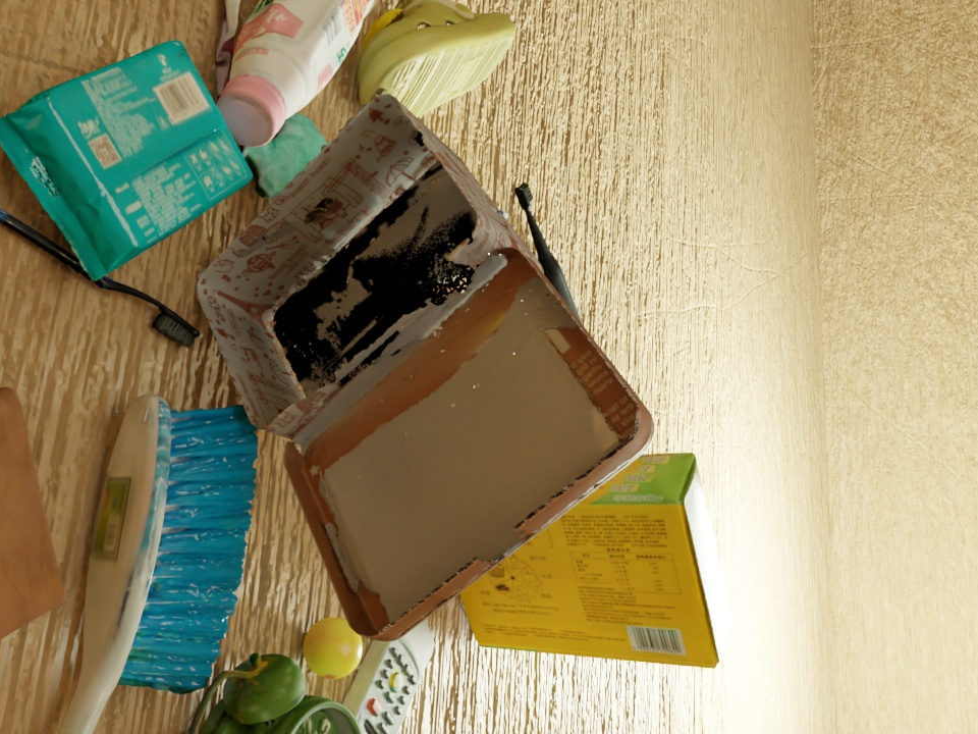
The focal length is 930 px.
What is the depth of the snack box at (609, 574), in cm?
76.4
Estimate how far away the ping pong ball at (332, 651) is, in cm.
62.9
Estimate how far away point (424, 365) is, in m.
0.47
